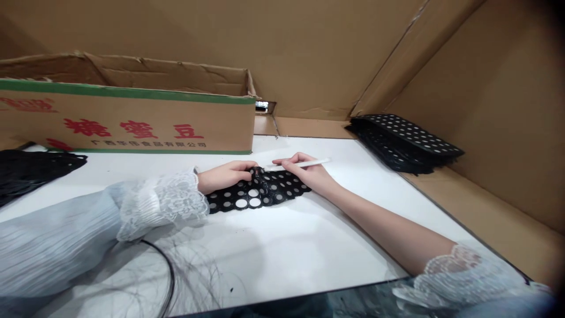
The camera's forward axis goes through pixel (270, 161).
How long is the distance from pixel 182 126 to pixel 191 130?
0.017 m

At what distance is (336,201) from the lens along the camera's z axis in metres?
0.216

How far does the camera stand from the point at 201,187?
0.192m

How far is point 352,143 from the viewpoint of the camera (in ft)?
1.443

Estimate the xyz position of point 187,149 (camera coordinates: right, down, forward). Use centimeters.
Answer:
(-17.7, -3.5, 29.8)

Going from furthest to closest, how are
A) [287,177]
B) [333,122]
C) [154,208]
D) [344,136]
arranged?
[333,122]
[344,136]
[287,177]
[154,208]

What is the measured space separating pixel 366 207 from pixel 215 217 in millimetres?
223

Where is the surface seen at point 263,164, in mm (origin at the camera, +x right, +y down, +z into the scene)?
(-14, 9, 320)

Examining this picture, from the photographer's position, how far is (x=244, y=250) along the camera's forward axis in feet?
0.582

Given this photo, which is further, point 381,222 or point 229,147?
point 229,147

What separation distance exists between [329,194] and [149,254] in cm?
25.4

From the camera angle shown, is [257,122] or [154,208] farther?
[257,122]

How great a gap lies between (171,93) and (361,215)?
0.358 meters

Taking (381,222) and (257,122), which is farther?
(257,122)

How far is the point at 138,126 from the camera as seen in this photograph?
0.798 ft

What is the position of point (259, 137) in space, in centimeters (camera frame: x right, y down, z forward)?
(-3.2, -9.6, 41.9)

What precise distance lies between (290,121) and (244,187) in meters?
0.395

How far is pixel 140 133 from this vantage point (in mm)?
257

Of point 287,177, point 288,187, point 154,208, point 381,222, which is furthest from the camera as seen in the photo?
point 287,177

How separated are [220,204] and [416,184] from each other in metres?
0.427

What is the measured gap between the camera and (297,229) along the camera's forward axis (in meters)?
0.205

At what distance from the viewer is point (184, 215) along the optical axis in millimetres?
163

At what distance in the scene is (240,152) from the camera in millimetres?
329
